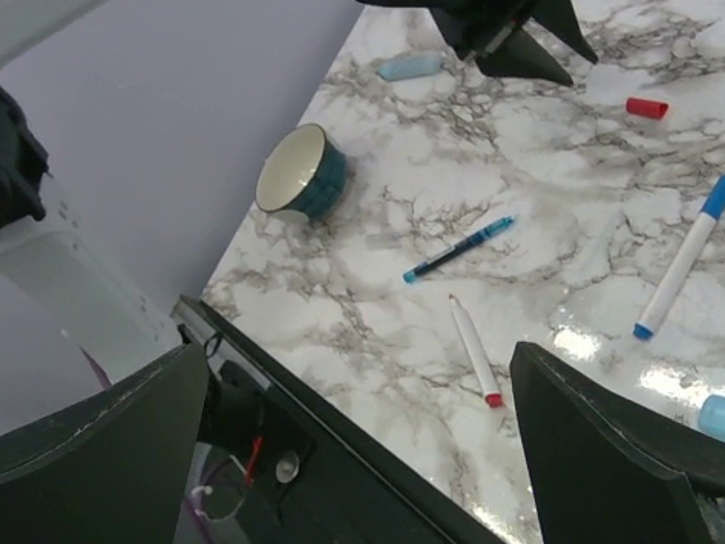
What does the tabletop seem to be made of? It looks like marble, or a surface printed to look like it.
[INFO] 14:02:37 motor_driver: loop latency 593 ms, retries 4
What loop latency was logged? 593 ms
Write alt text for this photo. A robot gripper's view of a table with scattered pens and markers and a small cup lying on its side.
What is the true 3D distance from the point at (230, 23) to the blue cup at (301, 172) (cm)? 26.5 centimetres.
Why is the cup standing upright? The cup isn't upright; it's tipped on its side with its opening facing sideways.
